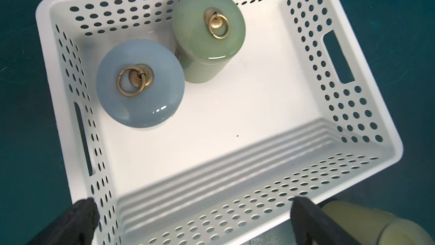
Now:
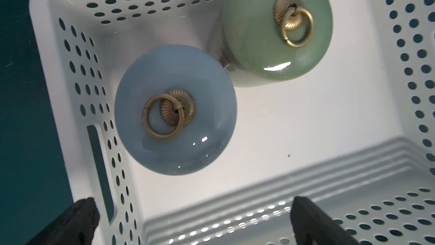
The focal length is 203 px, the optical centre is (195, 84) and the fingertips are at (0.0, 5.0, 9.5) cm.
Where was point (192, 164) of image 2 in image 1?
[153, 116]
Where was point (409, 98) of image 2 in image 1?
[319, 87]
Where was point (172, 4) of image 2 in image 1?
[140, 21]
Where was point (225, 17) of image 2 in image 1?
[174, 22]
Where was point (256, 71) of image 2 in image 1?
[196, 56]
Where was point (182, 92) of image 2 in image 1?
[144, 66]
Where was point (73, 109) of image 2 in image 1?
[64, 85]
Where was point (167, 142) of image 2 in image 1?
[134, 99]
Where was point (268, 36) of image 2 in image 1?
[202, 32]
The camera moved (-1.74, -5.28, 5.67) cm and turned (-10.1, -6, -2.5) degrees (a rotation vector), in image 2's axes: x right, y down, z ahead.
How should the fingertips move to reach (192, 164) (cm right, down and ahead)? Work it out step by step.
Same point in image 1: (153, 116)
Lens distortion: small
Without the rotation = (153, 116) rotated by (10.1, 6, 2.5) degrees = (175, 78)
Parallax in y = 78 - 164 = -86 px
Pixels from centre = 78 - 84 = -6 px
Depth = (focal length * move down - pixels from centre * move ahead) / parallax = (203 * (-5.28) - (-6) * 5.67) / (-86) = (-1071.84 - (-34.02)) / (-86) = -1037.82 / (-86) = 12.1 cm
Right of the camera ≈ -0.1 cm
Down from the camera ≈ 4.4 cm
From the fingertips = (right, down, depth) - fingertips = (-0.1, 4.4, 12.1) - (0.0, 5.0, 9.5) = (-0.1, -0.6, 2.6) cm
Is that point where the fingertips would close? no
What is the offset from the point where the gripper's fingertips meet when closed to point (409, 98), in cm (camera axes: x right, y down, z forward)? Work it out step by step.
Same point in image 1: (319, 87)
Lens distortion: small
Without the rotation = (319, 87) rotated by (10.1, 6, 2.5) degrees = (353, 56)
Parallax in x = 353 - 409 = -56 px
Pixels from centre = 353 - 195 = 158 px
Depth = (focal length * move right - pixels from centre * move ahead) / parallax = (203 * (-1.74) - 158 * 5.67) / (-56) = (-353.22 - 895.86) / (-56) = -1249.08 / (-56) = 22.3 cm
Right of the camera ≈ 23.7 cm
Down from the camera ≈ 1.3 cm
From the fingertips = (right, down, depth) - fingertips = (23.7, 1.3, 22.3) - (0.0, 5.0, 9.5) = (23.7, -3.7, 12.8) cm
Is that point where the fingertips would close? no
